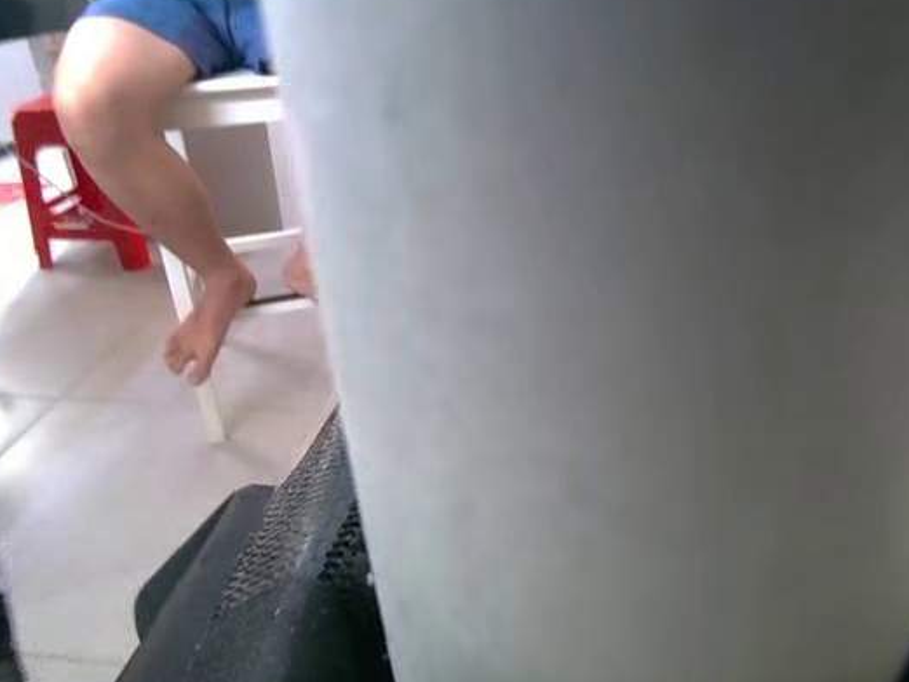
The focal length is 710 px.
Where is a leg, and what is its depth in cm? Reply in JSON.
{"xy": [121, 72], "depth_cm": 90.5}
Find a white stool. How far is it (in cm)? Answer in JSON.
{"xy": [228, 101], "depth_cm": 101.2}
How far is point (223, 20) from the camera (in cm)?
104.3
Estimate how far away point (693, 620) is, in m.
0.060
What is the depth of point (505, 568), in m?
0.060
